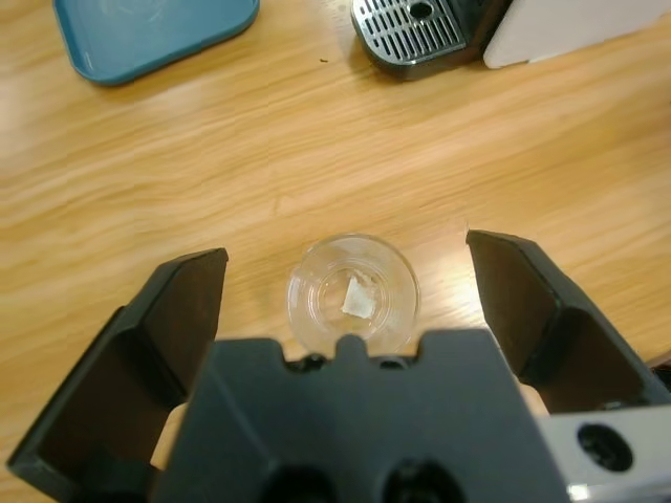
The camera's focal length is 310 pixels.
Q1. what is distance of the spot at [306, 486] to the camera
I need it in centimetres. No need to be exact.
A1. 4 centimetres

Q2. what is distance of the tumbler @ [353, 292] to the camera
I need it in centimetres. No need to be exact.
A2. 25 centimetres

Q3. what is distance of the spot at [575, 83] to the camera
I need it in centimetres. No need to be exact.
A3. 27 centimetres

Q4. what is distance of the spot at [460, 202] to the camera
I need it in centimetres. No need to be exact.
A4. 26 centimetres

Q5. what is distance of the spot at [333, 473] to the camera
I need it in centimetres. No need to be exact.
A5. 4 centimetres

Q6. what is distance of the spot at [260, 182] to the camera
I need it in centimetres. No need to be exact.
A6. 26 centimetres

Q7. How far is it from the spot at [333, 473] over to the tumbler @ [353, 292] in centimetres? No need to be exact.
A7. 21 centimetres

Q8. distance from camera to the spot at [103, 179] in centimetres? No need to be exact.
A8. 26 centimetres

